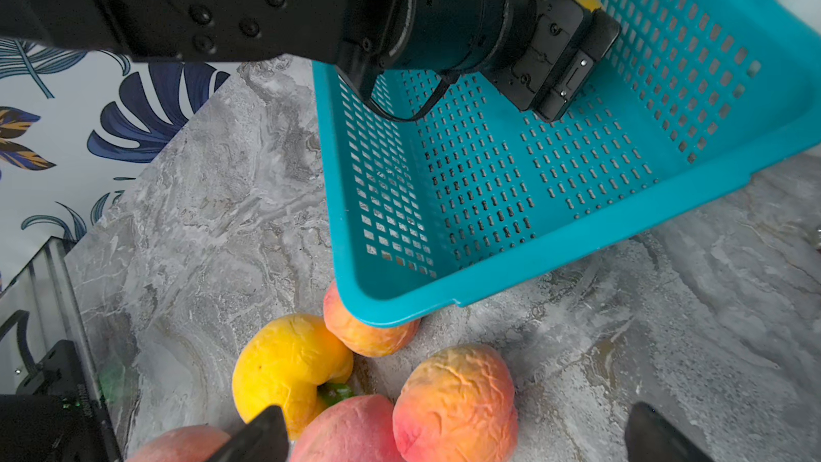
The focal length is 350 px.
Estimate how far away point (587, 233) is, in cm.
15.7
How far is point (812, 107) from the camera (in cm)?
14.7
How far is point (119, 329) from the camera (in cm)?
39.1
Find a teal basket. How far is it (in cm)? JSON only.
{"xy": [473, 197], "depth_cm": 30.4}
